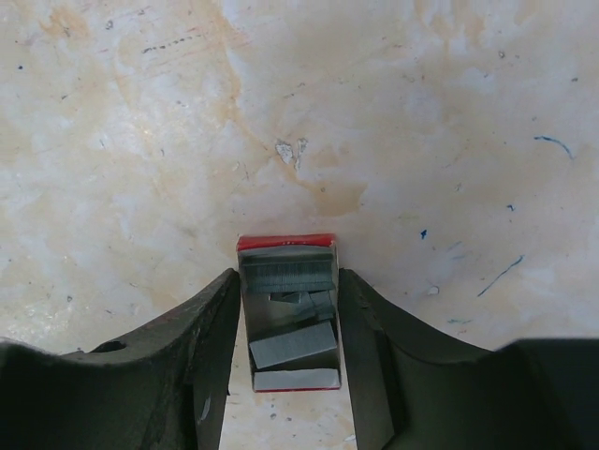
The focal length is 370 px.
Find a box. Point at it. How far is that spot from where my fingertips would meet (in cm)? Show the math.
Where the fingertips would meet: at (290, 278), depth ≈ 14.9 cm
Box: at (290, 272), depth ≈ 14.0 cm
Ahead = object depth - fingertip depth = 14.0 - 14.9 = -0.9 cm
Right of the fingertips ≈ 0.0 cm
Down from the fingertips ≈ -0.3 cm
Distance = √(ahead² + right² + down²) = √((-0.9)² + 0.0² + (-0.3)²) = 0.9 cm
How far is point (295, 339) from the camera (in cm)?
14.6
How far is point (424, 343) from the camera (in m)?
0.08
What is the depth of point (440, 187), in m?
0.14
